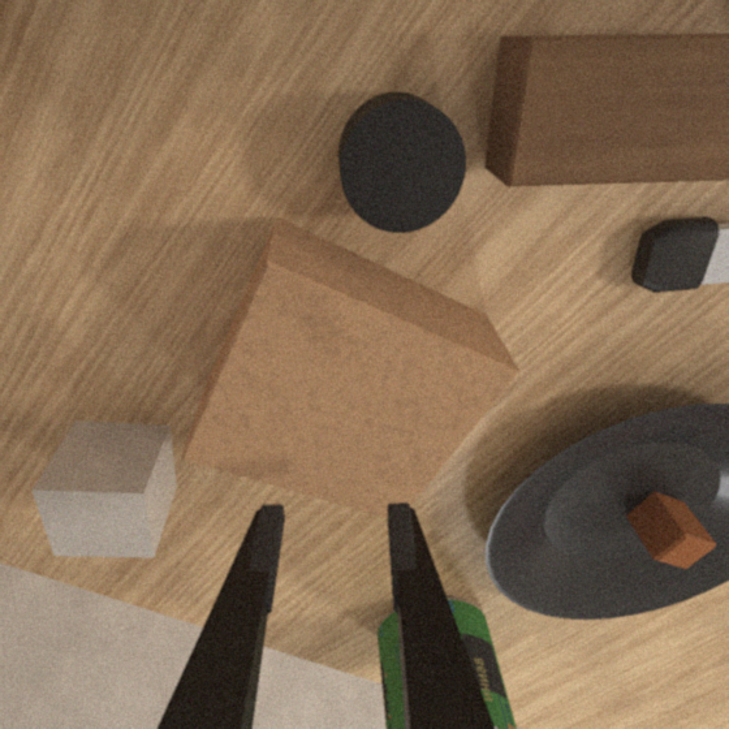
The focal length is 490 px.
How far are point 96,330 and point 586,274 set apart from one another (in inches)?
6.92

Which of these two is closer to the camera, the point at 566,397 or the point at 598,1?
the point at 598,1

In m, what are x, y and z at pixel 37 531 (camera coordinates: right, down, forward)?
(-0.153, 0.078, 0.231)

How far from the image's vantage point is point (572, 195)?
0.16 m

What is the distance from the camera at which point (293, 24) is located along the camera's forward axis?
13.0cm

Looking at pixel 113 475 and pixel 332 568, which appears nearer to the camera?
pixel 113 475

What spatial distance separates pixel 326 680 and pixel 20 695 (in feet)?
1.21

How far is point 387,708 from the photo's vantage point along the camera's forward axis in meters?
0.26

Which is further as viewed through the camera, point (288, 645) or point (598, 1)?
point (288, 645)

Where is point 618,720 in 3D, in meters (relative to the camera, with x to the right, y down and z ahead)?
(0.210, 0.294, 0.407)

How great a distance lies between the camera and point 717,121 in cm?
12.8

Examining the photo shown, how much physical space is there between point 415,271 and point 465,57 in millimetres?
64

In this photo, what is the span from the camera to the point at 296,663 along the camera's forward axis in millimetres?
666

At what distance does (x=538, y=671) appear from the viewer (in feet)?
1.14

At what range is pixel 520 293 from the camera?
0.18 meters

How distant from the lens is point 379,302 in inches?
5.55
